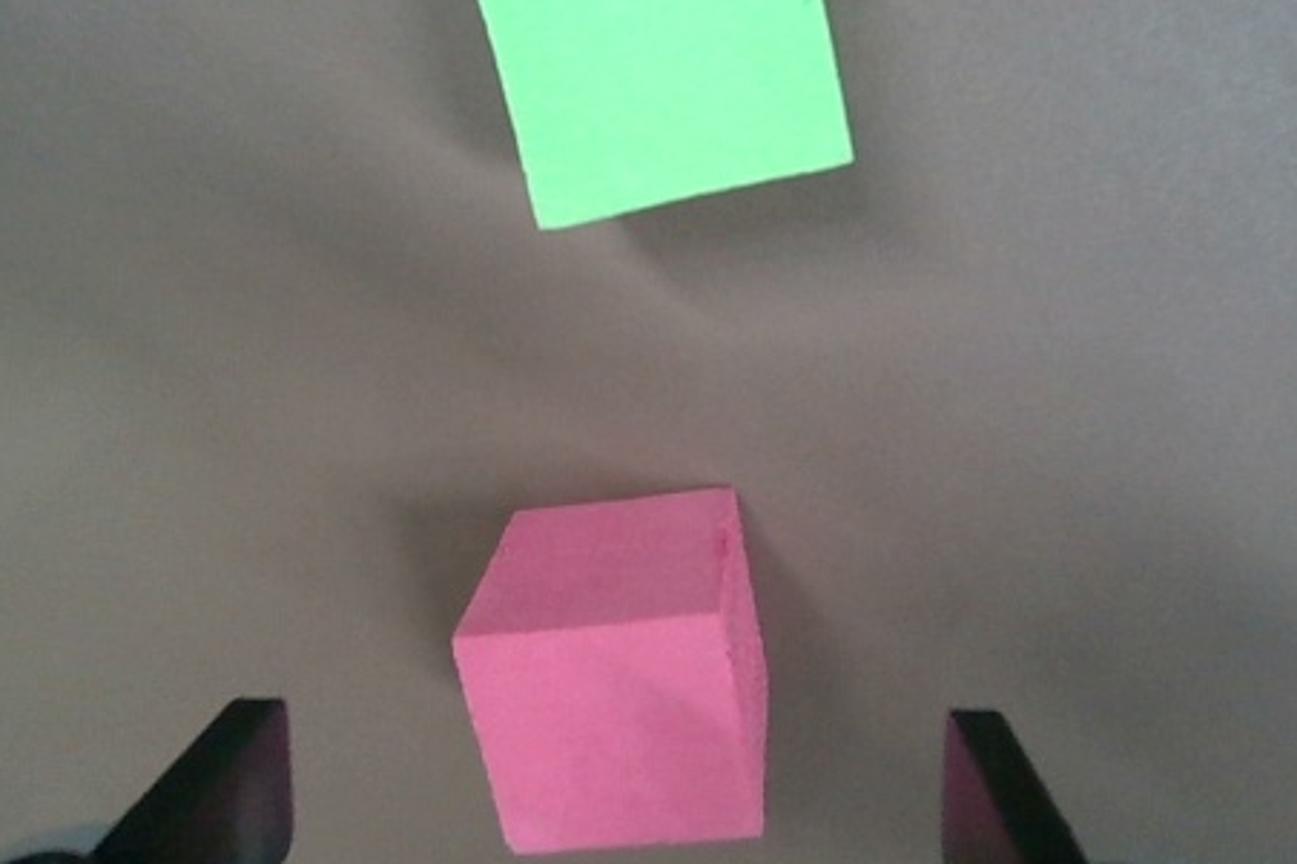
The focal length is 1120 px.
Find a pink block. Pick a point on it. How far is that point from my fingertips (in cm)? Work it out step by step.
Where the fingertips would meet: pixel (619, 765), depth ~ 16.4 cm
Pink block: pixel (606, 647), depth ~ 23.5 cm
Forward = object depth - fingertip depth = 23.5 - 16.4 = 7.1 cm
Right of the fingertips ~ -0.7 cm
Down from the fingertips ~ 0.2 cm
Straight-line distance = sqrt(forward**2 + right**2 + down**2) = sqrt(7.1**2 + (-0.7)**2 + 0.2**2) = 7.1 cm
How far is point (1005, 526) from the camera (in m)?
0.28
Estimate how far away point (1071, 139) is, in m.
0.25
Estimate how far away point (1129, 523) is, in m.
0.28
